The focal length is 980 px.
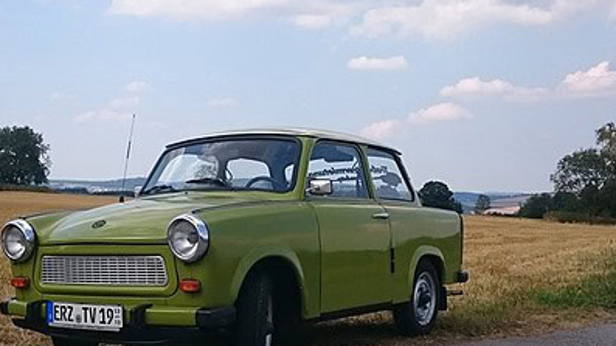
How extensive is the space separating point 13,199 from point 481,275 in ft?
144

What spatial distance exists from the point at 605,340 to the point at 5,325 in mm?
5183

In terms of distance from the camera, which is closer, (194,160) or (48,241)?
(48,241)

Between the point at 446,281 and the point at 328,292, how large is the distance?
99.8 inches

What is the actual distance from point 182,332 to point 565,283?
9618 mm

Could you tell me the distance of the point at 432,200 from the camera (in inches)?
384

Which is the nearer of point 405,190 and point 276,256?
point 276,256

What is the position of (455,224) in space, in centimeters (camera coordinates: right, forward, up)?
(142, 968, -50)

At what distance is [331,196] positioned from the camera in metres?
7.55

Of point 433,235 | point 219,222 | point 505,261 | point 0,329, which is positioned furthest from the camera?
point 505,261

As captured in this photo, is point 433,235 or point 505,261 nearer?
point 433,235

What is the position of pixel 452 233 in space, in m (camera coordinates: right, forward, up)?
(1.37, 9.52, -0.58)

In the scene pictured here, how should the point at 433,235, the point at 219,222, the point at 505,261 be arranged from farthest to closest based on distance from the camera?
1. the point at 505,261
2. the point at 433,235
3. the point at 219,222

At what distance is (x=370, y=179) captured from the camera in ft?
27.2

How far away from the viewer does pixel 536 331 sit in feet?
30.5

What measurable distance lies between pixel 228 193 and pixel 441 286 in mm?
2897

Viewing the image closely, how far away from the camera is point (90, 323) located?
601cm

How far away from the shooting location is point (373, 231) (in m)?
7.80

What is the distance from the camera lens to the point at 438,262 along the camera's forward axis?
9.16m

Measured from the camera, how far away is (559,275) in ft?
53.1

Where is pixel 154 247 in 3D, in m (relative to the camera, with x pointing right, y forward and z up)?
(-0.95, 6.01, -0.46)

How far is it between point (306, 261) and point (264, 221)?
0.52 meters

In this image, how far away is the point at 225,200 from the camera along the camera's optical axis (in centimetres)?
668
